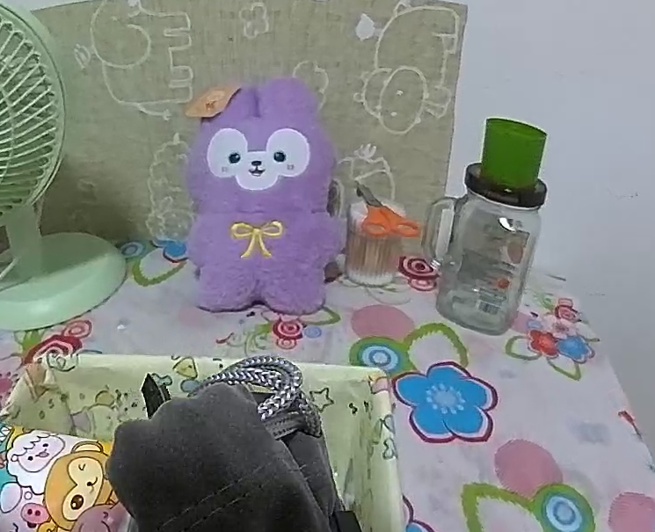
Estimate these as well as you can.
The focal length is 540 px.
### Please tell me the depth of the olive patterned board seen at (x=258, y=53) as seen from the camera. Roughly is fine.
52 cm

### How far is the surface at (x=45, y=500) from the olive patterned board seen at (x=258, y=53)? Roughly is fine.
49 cm

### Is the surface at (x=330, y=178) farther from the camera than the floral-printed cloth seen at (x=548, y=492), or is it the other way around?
The surface at (x=330, y=178)

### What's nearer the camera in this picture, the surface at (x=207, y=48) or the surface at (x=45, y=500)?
The surface at (x=45, y=500)

